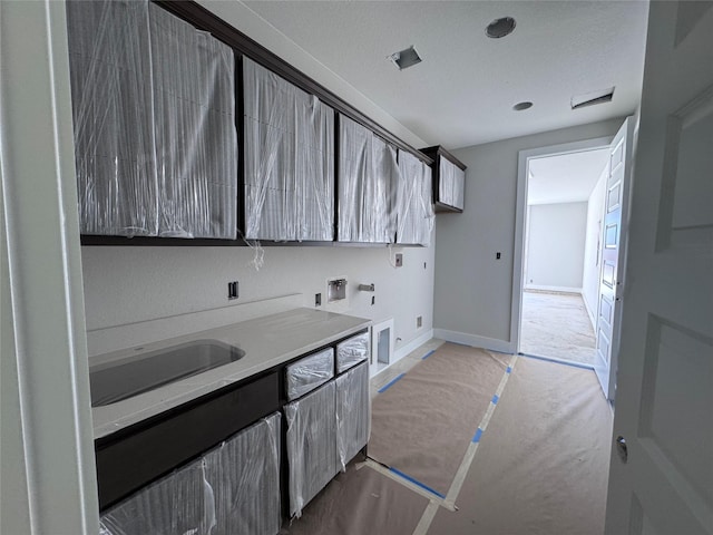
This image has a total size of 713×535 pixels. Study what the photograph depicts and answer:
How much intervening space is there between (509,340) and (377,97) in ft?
9.67

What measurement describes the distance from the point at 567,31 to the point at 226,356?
2513mm

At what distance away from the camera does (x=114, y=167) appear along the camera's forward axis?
2.90ft

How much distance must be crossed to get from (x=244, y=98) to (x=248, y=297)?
38.9 inches

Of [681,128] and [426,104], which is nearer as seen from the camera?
[681,128]

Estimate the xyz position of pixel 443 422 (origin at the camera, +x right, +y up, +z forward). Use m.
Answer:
(0.63, -1.13, 2.11)

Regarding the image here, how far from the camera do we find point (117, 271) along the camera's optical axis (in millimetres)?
1177

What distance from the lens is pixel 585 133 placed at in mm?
2898

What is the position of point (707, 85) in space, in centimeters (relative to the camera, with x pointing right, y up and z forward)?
(60, 31, 49)

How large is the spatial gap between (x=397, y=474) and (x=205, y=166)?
1.83 meters

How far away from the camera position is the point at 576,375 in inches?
114

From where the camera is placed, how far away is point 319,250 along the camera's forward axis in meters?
2.06

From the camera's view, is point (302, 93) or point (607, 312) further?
point (607, 312)

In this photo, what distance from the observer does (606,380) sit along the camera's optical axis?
8.13 feet

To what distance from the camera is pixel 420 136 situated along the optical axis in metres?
3.23

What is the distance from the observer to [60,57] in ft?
1.09

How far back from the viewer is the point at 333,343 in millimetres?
1447

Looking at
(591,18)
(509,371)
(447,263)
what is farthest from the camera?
(447,263)

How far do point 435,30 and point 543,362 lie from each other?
324cm

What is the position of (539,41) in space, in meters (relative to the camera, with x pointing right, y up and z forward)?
(1.08, 1.33, 1.72)

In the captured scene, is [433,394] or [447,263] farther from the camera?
[447,263]

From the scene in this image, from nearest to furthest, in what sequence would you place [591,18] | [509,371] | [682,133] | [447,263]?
[682,133], [591,18], [509,371], [447,263]

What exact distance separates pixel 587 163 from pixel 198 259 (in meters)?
5.07
